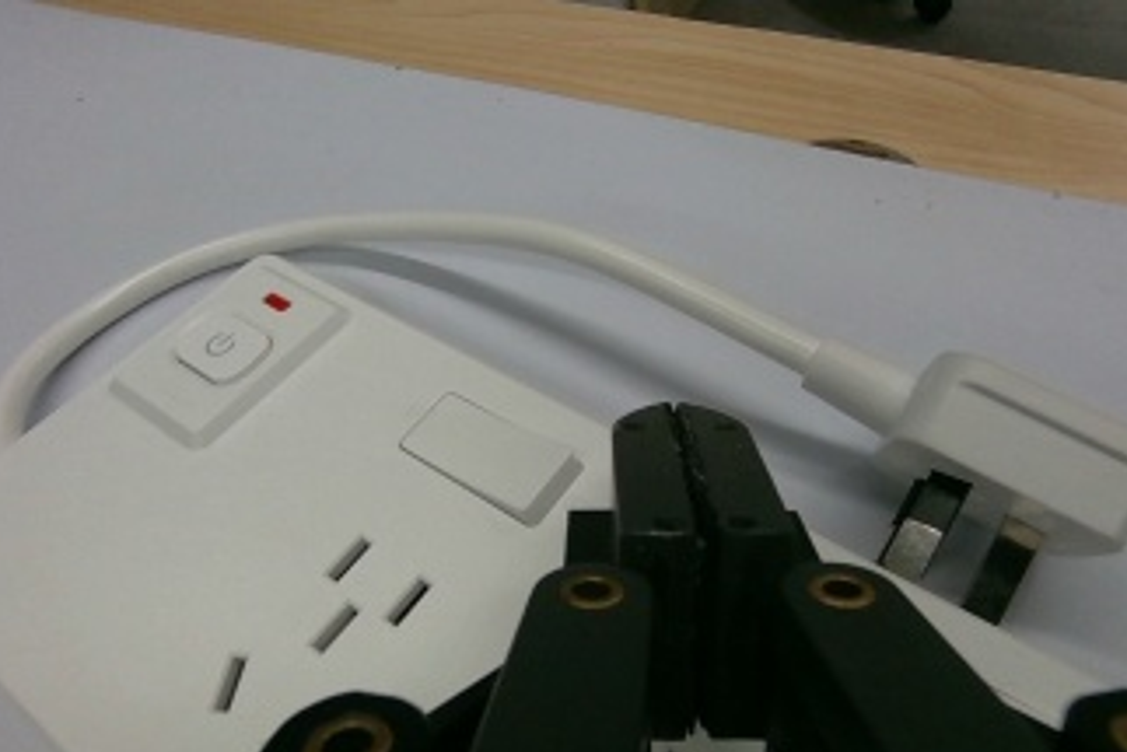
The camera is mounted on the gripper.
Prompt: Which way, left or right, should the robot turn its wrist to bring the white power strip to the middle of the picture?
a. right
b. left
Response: b

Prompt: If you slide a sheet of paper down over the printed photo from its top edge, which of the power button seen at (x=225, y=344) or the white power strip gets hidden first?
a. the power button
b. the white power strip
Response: a

